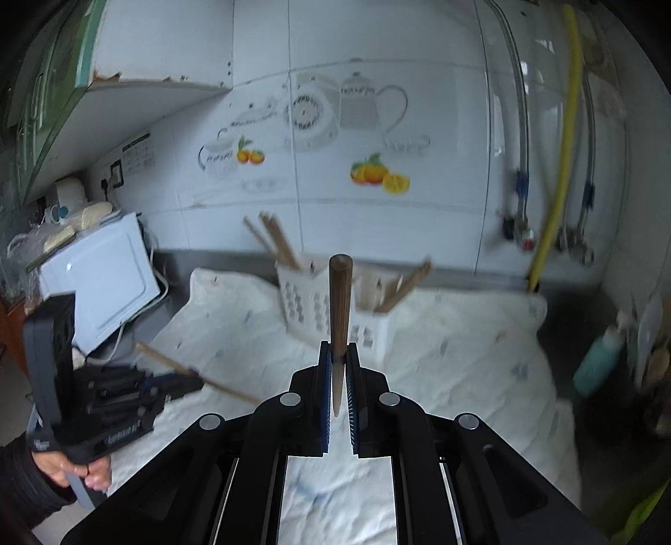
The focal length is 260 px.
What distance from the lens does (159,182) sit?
51.9cm

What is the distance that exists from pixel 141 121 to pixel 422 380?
771 millimetres

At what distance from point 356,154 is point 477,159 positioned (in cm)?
19.8

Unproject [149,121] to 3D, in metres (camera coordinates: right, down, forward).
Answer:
(-0.437, -0.387, 0.395)

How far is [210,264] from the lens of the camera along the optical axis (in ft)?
1.883

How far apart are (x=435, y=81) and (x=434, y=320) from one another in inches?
16.37

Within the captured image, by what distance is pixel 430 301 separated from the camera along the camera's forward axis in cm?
43.7

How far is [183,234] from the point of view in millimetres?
579

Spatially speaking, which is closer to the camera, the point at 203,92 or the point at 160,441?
the point at 160,441

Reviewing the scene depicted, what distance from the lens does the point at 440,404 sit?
12.52 inches

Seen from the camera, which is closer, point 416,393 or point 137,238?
point 416,393

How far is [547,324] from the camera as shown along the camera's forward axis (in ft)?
1.273

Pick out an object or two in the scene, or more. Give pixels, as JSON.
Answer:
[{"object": "teal bottle", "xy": [600, 361]}, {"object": "white appliance", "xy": [101, 277]}]

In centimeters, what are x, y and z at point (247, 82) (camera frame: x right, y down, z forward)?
(-16.4, -38.1, 35.3)

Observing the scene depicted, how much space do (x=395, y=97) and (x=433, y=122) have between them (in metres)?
0.071

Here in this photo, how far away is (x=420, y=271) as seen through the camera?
0.235 m

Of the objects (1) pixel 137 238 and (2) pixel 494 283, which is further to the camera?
(1) pixel 137 238

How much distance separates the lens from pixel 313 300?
0.385 metres
